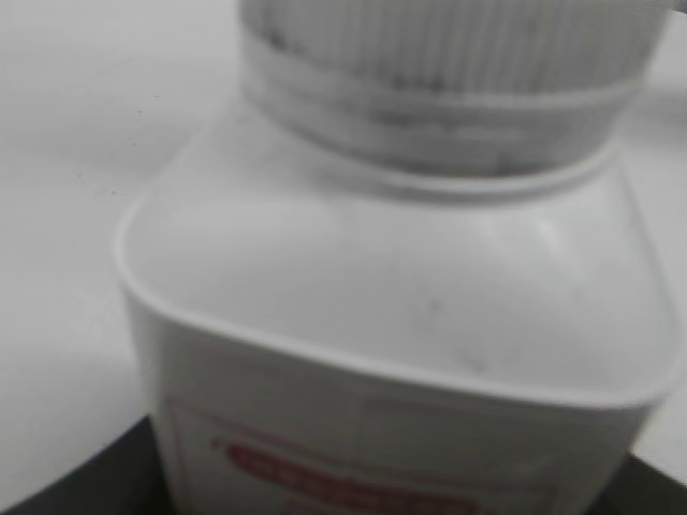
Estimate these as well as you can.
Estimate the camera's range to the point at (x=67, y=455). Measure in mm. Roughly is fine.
115
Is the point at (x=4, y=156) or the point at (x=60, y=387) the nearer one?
point at (x=60, y=387)
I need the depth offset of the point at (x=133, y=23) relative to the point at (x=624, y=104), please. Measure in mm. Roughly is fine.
44
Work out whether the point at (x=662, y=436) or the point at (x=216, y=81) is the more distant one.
point at (x=216, y=81)
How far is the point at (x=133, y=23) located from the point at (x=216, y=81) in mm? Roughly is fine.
102
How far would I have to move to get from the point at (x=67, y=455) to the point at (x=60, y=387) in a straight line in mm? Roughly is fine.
19
